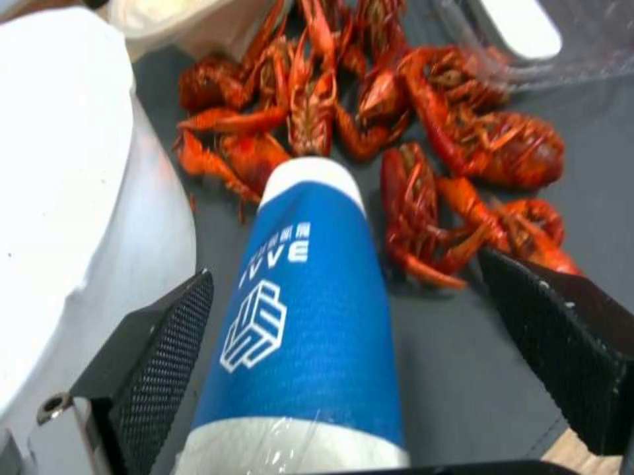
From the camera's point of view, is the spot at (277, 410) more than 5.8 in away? Nope
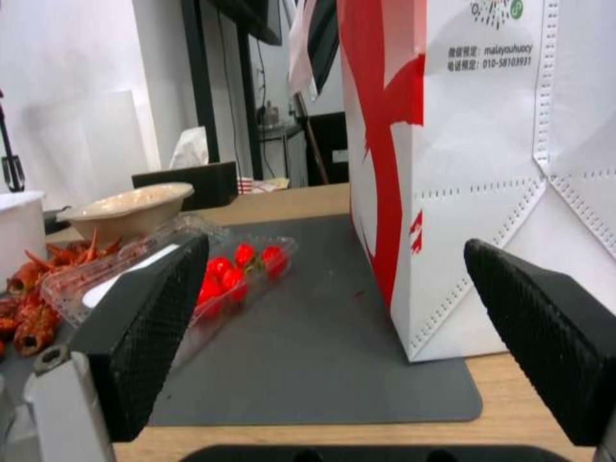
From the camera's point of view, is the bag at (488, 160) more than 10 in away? Nope
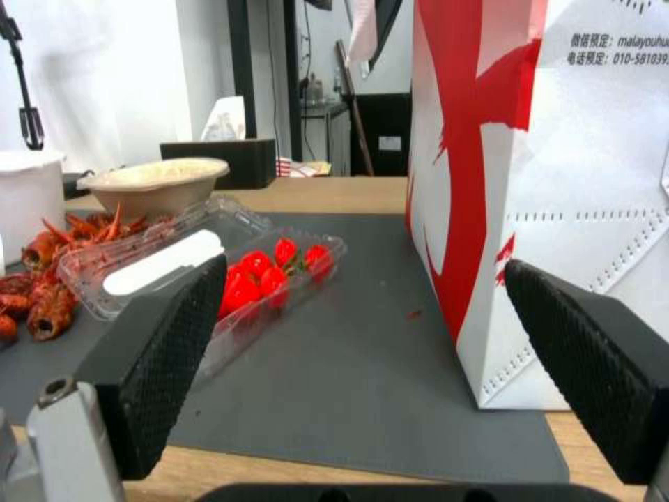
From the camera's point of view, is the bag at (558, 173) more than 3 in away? Yep
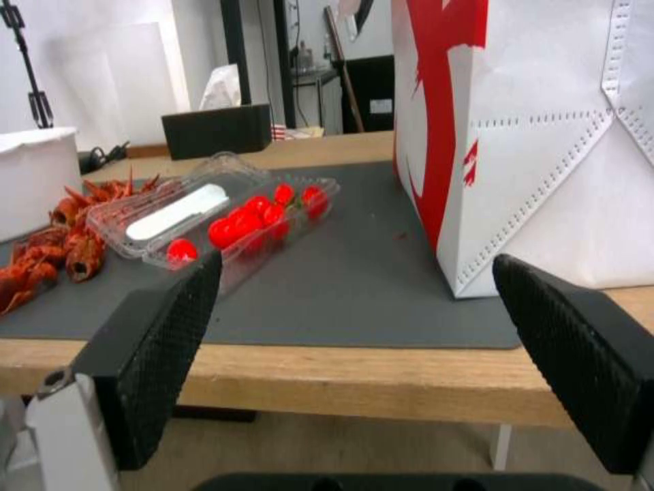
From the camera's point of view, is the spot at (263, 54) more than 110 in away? Nope
